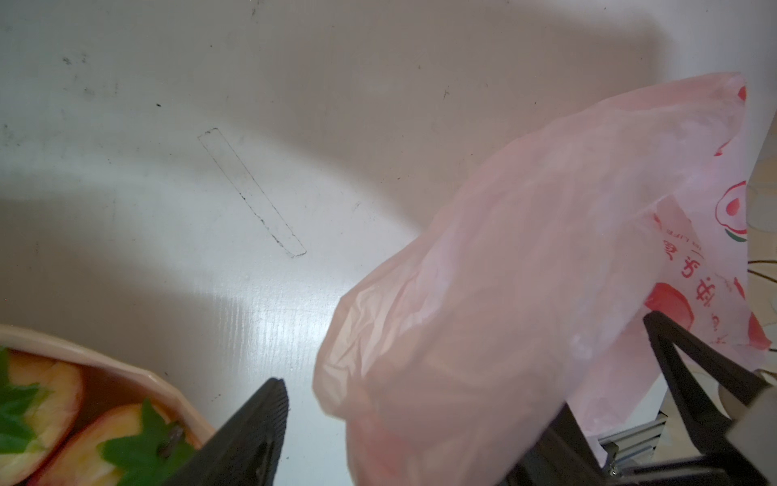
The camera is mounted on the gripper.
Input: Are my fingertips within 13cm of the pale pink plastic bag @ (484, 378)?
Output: yes
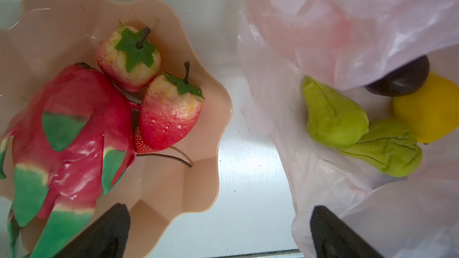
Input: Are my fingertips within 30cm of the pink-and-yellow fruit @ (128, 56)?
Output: yes
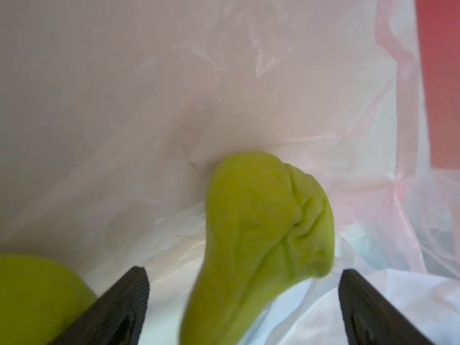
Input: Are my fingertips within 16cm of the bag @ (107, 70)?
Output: yes
